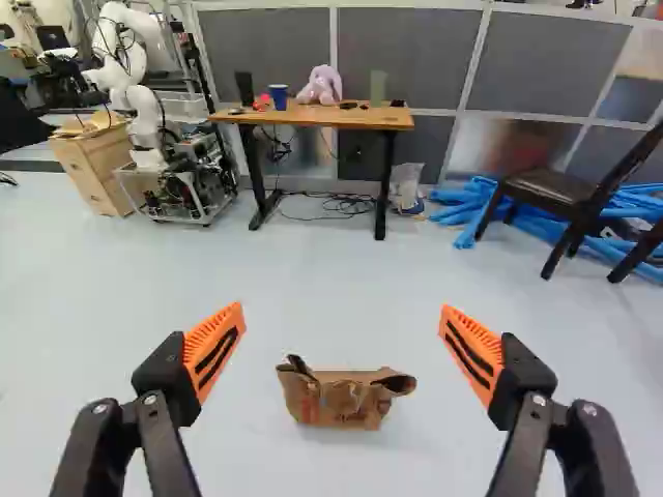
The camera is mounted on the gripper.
Camera distance of the spot at pixel (481, 45)?
A: 1.46 m
B: 2.11 m
Answer: A: 1.46 m
The floor at (301, 268) further away than the bag at (346, 399)?
A: Yes
B: No
Answer: A: Yes
camera to the spot at pixel (325, 469) distance pls
A: 0.74 m
B: 0.35 m
Answer: A: 0.74 m
